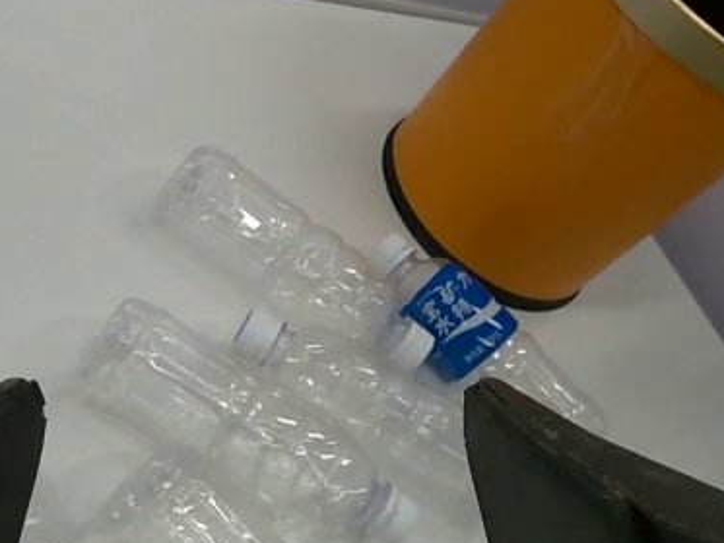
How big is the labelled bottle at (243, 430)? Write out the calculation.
Physical size ≈ 20.5 cm
Edge pixels: (98, 339), (406, 532)
Apparent size = √((406 - 98)² + (532 - 339)²) = 363 px
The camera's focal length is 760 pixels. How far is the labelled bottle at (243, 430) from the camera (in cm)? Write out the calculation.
Depth = focal length · physical size / apparent size = 760 · 20.5 / 363 = 42.9 cm
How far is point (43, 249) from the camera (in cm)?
46.8
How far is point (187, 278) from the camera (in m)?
0.507
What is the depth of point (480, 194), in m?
0.593
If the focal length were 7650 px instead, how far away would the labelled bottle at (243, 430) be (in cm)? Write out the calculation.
Depth = focal length · physical size / apparent size = 7650 · 20.5 / 363 = 432.0 cm
